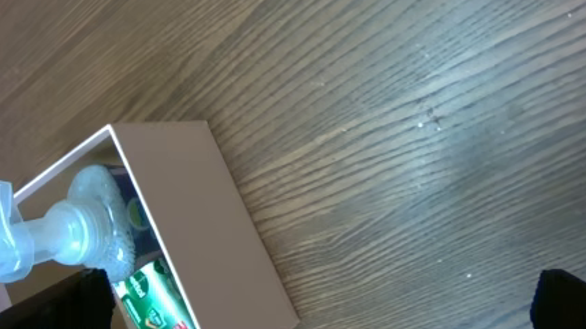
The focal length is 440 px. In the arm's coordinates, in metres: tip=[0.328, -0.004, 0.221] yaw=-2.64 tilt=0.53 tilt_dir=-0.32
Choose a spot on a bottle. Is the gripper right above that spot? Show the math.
Bottle: at (81, 235)
Where the gripper would land: (440, 170)
Gap right in the image ~ -0.205 m
Gap up in the image ~ -0.039 m
Image right, in the arm's axes = (cos(yaw), sin(yaw)) = (cos(-2.64), sin(-2.64)) = (-0.877, -0.481)
Image up, in the arm's axes = (-sin(yaw), cos(yaw)) = (0.481, -0.877)
Move = gap right * image right + gap up * image up = -0.205 * (-0.877, -0.481) + (-0.039) * (0.481, -0.877) = (0.161, 0.133) m
Goal = tip + move = (0.328, -0.004) + (0.161, 0.133) = (0.489, 0.129) m
Distance to move = sqrt(0.161**2 + 0.133**2) = 0.209 m
Lined up (within 0.02 m)? 0.209 >= 0.02, so no
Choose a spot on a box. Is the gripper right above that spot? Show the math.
Box: at (227, 279)
Where the gripper would land: (440, 170)
Gap right in the image ~ -0.136 m
Gap up in the image ~ -0.078 m
Image right, in the arm's axes = (cos(yaw), sin(yaw)) = (cos(-2.64), sin(-2.64)) = (-0.877, -0.481)
Image up, in the arm's axes = (-sin(yaw), cos(yaw)) = (0.481, -0.877)
Move = gap right * image right + gap up * image up = -0.136 * (-0.877, -0.481) + (-0.078) * (0.481, -0.877) = (0.082, 0.134) m
Goal = tip + move = (0.328, -0.004) + (0.082, 0.134) = (0.410, 0.130) m
Distance to move = sqrt(0.082**2 + 0.134**2) = 0.157 m
Lined up (within 0.02 m)? 0.157 >= 0.02, so no
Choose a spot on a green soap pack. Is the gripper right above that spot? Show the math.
Green soap pack: at (148, 292)
Where the gripper would land: (440, 170)
Gap right in the image ~ -0.244 m
Gap up in the image ~ -0.120 m
Image right, in the arm's axes = (cos(yaw), sin(yaw)) = (cos(-2.64), sin(-2.64)) = (-0.877, -0.481)
Image up, in the arm's axes = (-sin(yaw), cos(yaw)) = (0.481, -0.877)
Move = gap right * image right + gap up * image up = -0.244 * (-0.877, -0.481) + (-0.120) * (0.481, -0.877) = (0.156, 0.223) m
Goal = tip + move = (0.328, -0.004) + (0.156, 0.223) = (0.484, 0.219) m
Distance to move = sqrt(0.156**2 + 0.223**2) = 0.272 m
Lined up (within 0.02 m)? 0.272 >= 0.02, so no
